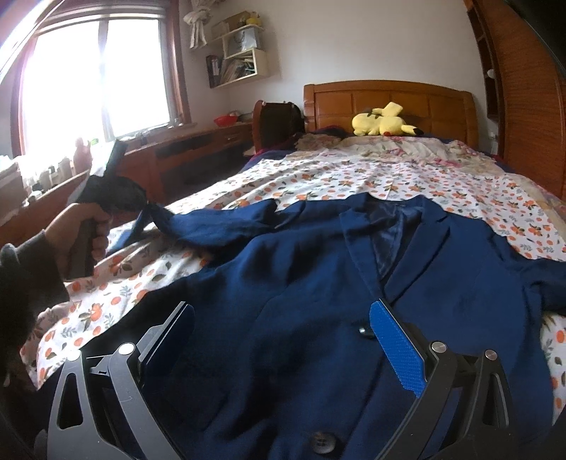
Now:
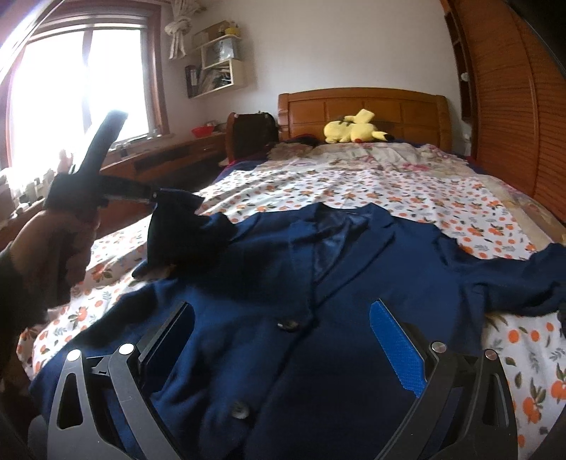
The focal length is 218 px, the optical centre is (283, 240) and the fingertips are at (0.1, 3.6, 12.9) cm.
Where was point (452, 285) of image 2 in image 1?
[514, 283]
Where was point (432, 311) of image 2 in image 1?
[501, 310]
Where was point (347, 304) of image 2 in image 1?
[420, 302]
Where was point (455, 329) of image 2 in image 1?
[525, 330]
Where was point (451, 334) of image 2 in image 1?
[523, 334]
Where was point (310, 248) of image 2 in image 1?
[367, 240]
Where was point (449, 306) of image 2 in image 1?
[515, 305]
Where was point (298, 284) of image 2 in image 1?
[363, 280]
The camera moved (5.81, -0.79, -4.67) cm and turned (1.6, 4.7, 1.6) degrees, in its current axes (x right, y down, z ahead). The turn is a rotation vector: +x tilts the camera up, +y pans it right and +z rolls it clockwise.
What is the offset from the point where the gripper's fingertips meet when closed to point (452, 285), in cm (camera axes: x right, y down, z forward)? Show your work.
Match in image 1: (514, 283)
Lens distortion: too large to triangulate
Depth by eye ≈ 21.8 cm
Right of the camera ≈ 22.2 cm
Down from the camera ≈ 5.9 cm
From the fingertips = (right, down, depth) − fingertips = (22.2, 5.9, 21.8) − (0.1, 3.6, 12.9) = (22.1, 2.3, 8.9) cm
Between the fingers? no
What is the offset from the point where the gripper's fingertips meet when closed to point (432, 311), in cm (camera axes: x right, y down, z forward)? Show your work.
Match in image 1: (501, 310)
Lens distortion: too large to triangulate
Depth by eye ≈ 20.2 cm
Right of the camera ≈ 17.5 cm
Down from the camera ≈ 8.3 cm
From the fingertips = (right, down, depth) − fingertips = (17.5, 8.3, 20.2) − (0.1, 3.6, 12.9) = (17.4, 4.7, 7.3) cm
Between the fingers? no
